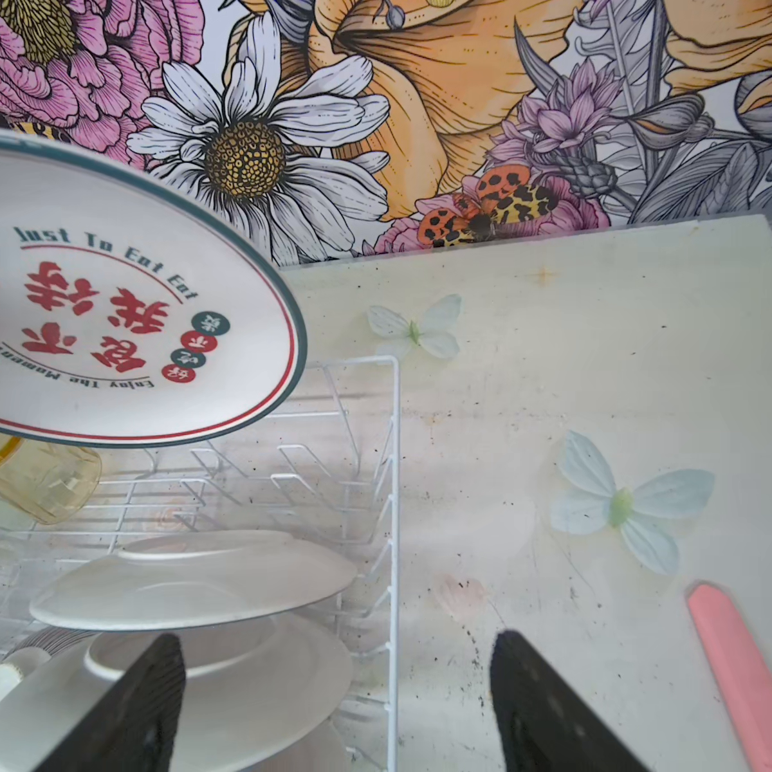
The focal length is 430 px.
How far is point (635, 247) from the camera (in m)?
0.444
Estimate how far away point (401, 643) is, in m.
0.323
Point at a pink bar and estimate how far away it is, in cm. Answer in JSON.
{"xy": [716, 615], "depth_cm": 27.8}
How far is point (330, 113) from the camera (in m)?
0.433
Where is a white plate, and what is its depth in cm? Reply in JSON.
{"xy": [184, 580], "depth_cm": 21.9}
